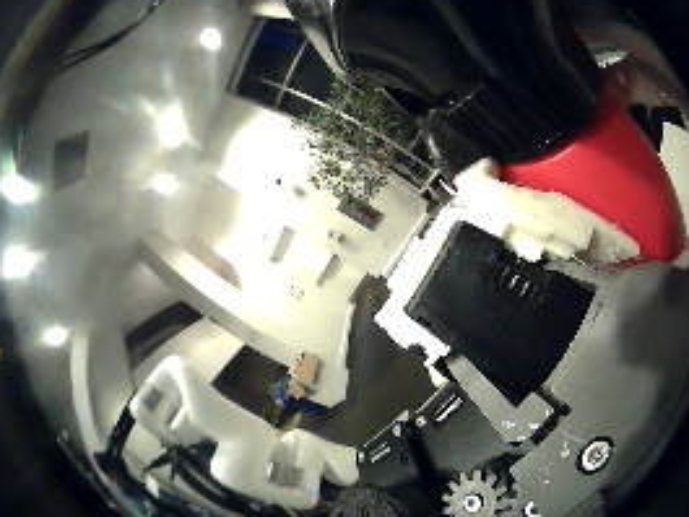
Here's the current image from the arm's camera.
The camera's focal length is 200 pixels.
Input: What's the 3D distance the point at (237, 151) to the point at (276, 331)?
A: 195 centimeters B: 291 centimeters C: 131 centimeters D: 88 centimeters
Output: B
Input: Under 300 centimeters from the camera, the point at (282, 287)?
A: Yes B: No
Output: B
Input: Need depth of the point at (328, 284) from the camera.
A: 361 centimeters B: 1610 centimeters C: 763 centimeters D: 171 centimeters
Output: A
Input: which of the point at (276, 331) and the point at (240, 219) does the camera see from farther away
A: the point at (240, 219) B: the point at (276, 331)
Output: A
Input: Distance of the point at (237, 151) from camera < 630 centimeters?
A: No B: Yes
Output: B
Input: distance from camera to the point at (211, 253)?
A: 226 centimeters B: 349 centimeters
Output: B
